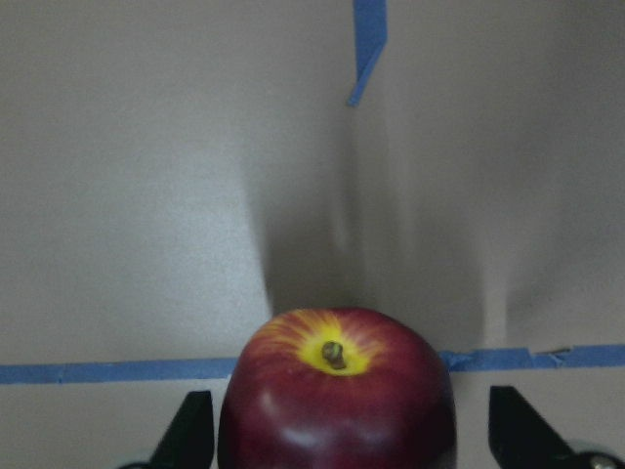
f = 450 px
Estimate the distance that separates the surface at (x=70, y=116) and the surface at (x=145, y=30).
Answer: 4.1 centimeters.
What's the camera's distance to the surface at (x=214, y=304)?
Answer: 17.8 centimeters.
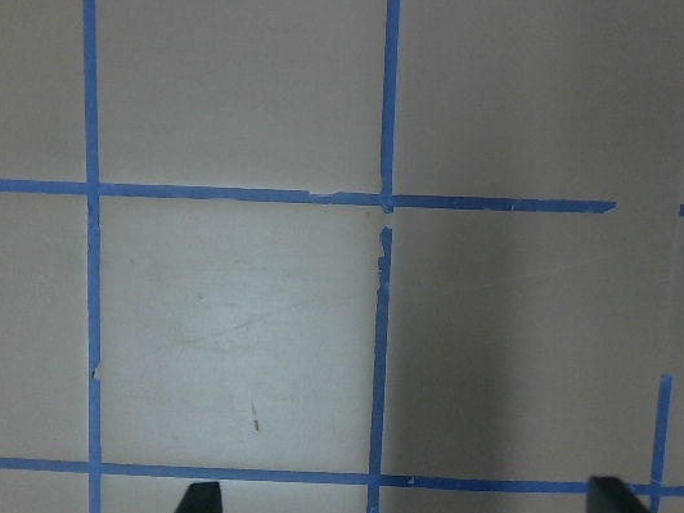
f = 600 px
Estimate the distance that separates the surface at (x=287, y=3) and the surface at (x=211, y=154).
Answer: 13.2 centimeters.
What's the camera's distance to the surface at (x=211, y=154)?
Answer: 48.6 centimeters.
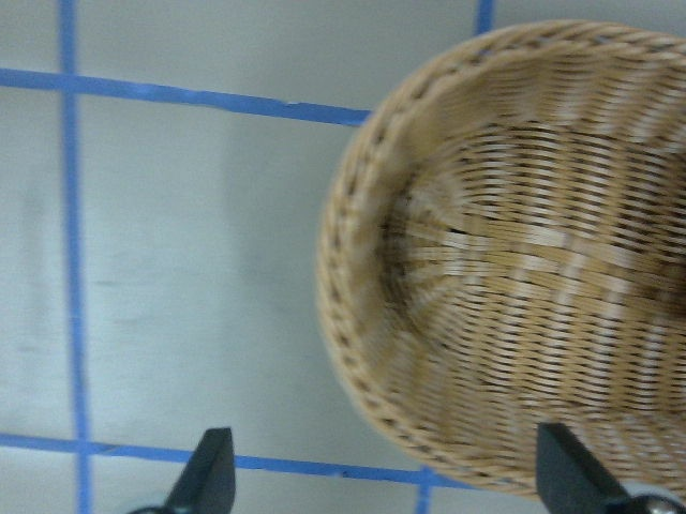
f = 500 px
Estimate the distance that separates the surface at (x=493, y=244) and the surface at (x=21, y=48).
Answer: 30.0 centimeters.
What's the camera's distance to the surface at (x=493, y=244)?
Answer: 30.9 centimeters.
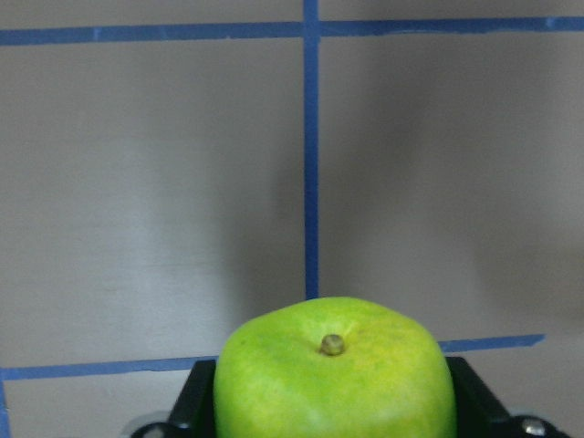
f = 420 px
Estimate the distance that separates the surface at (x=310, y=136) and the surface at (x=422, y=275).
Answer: 13.5 centimeters.
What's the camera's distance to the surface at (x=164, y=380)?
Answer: 32.7 centimeters.
